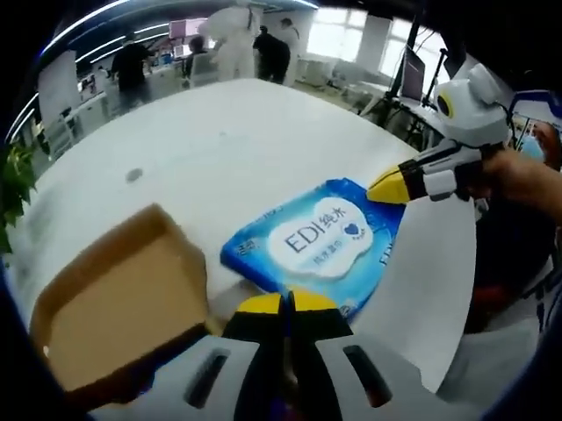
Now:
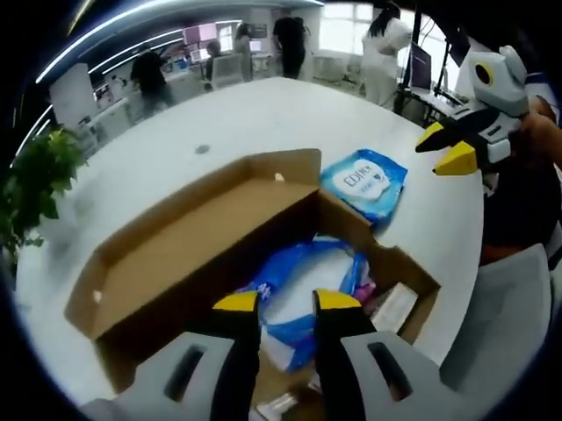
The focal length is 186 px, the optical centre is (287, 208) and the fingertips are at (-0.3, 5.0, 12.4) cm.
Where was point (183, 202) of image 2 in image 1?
[96, 259]
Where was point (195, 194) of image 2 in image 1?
[107, 250]
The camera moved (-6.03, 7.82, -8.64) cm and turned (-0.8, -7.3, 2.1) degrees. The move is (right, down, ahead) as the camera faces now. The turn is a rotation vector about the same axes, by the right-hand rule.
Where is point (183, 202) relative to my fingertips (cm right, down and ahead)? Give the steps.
Same point in image 1: (96, 259)
Lens distortion: too large to triangulate
Depth ≈ 24.1 cm
Right of the camera ≈ -15.3 cm
Down from the camera ≈ -1.0 cm
From the fingertips = (right, down, depth) - fingertips = (-15.3, -1.0, 24.1) - (-0.3, 5.0, 12.4) = (-15.0, -6.0, 11.7) cm
Between the fingers? no
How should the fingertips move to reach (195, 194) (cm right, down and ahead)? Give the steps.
Same point in image 1: (107, 250)
Lens distortion: too large to triangulate
Depth ≈ 25.0 cm
Right of the camera ≈ -13.6 cm
Down from the camera ≈ -2.2 cm
From the fingertips = (right, down, depth) - fingertips = (-13.6, -2.2, 25.0) - (-0.3, 5.0, 12.4) = (-13.3, -7.2, 12.6) cm
Between the fingers? no
